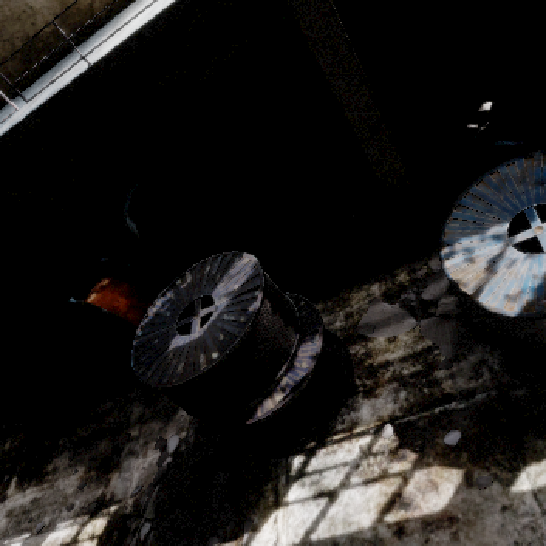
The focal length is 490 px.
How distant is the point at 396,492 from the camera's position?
5117mm

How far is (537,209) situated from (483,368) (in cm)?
185

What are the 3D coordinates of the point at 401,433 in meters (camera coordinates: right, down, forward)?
(1.52, 1.92, 5.57)

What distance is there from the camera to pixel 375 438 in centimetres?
571

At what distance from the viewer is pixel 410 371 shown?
607cm

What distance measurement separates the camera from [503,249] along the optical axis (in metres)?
5.25

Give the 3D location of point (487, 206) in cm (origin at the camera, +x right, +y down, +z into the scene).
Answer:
(245, -72, 565)

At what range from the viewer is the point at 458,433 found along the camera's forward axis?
516 cm

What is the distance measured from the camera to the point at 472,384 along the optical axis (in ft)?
18.0

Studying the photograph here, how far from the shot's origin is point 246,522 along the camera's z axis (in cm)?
591

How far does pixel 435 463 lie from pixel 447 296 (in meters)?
2.29

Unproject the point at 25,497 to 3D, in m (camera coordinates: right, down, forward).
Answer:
(-4.52, 4.16, 8.83)

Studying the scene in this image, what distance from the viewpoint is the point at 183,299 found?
6.73 meters

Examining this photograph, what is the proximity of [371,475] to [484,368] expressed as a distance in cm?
181

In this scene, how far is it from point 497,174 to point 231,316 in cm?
351

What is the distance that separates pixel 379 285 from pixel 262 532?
3.85m

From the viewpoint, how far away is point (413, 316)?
262 inches
